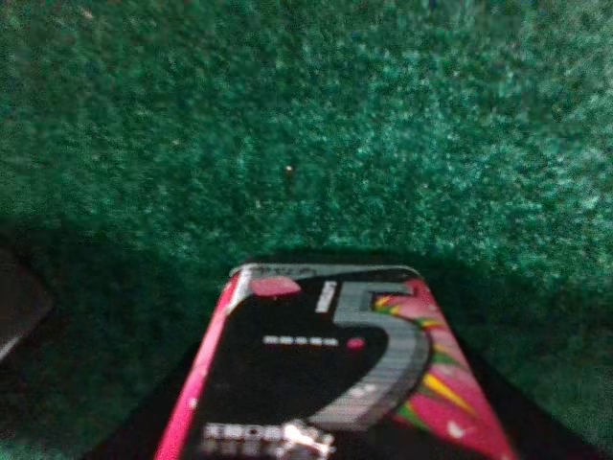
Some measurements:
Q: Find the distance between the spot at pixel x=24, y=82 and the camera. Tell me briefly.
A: Close to 0.133 m.
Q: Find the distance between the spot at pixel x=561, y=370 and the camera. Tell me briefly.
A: Close to 0.138 m.
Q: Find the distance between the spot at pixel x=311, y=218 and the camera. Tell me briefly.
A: Close to 0.134 m.
